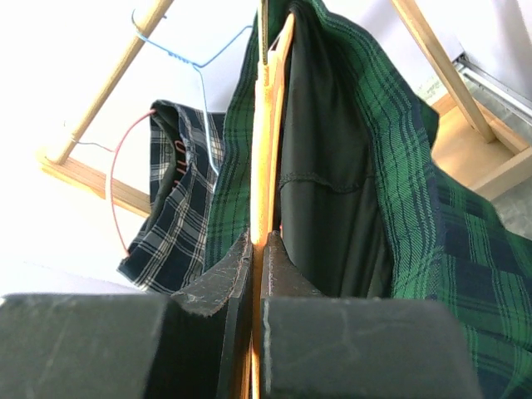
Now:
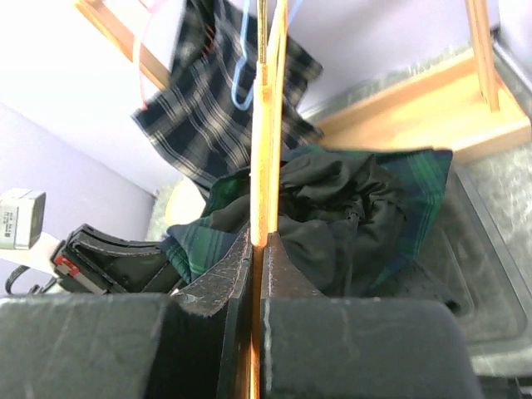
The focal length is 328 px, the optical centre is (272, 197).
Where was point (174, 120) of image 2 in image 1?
[160, 258]
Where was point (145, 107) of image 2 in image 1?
[128, 256]
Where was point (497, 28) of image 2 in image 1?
[462, 53]
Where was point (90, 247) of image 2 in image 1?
out of view
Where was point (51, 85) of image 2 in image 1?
[45, 226]
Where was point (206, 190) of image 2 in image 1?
hidden
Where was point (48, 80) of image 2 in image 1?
[41, 222]
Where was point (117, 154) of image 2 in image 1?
hidden
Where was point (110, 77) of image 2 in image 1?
[99, 204]
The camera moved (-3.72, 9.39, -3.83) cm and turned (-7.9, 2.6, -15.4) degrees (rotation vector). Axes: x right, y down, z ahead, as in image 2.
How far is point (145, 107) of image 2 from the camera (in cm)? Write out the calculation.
Match in image 1: (128, 256)
Lens distortion: small
Without the rotation = (128, 256) rotated by (7.9, -2.6, 15.4) degrees = (106, 169)
Shift in y = 169 - 107 = 62 px
Pixels from centre = 169 - 197 = -28 px
Depth = (focal length * move down - pixels from centre * move ahead) / shift = (328 * 9.39 - (-28) * (-3.83)) / 62 = (3079.92 - 107.24) / 62 = 2972.68 / 62 = 47.9 cm
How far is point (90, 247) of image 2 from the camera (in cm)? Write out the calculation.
Match in image 1: out of view, so can't triangulate
Depth ≈ 28.1 cm
